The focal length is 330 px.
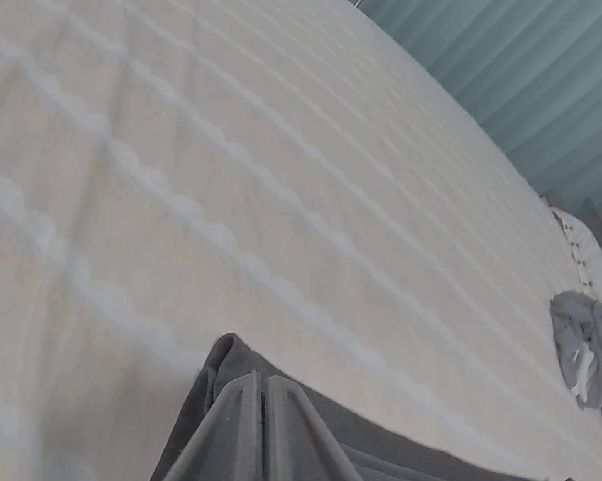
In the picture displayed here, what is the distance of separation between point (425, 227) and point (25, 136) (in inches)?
15.86

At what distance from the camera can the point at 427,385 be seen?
0.263 metres

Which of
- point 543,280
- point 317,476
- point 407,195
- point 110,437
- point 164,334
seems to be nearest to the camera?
point 317,476

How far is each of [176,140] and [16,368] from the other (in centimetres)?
18.1

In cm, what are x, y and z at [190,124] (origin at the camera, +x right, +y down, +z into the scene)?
(-8.7, -9.3, 24.0)

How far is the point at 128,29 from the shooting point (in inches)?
9.80

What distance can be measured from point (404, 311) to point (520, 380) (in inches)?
9.66

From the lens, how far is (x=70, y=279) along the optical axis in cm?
14.0

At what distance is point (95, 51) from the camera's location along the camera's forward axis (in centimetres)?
21.2

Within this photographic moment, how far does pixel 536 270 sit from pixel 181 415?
0.755 metres

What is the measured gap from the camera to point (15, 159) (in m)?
0.141

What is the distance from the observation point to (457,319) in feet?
1.111

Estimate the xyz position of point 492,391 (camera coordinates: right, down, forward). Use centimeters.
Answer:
(21.3, 16.7, 32.1)

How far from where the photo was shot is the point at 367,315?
25.8 centimetres

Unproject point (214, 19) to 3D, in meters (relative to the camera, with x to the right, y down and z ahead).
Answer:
(-0.105, -0.285, 0.354)

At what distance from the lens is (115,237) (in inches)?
6.48

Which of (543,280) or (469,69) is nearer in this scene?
(543,280)

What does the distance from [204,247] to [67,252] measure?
0.082 metres

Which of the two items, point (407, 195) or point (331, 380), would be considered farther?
point (407, 195)

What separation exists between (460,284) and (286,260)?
0.253 m

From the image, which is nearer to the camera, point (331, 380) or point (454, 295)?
point (331, 380)

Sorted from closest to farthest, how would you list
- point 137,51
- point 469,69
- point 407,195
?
point 137,51, point 407,195, point 469,69

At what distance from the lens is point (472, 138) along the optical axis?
873 millimetres
